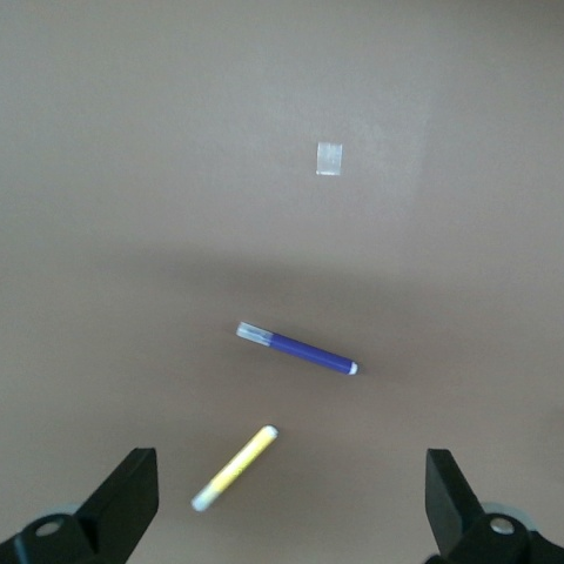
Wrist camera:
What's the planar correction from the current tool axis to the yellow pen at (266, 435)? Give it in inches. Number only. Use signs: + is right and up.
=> -2.0, -5.2
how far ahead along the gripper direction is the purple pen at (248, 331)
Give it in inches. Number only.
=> 12.7
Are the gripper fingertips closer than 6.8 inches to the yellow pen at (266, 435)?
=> No.
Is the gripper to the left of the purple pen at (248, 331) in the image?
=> No.
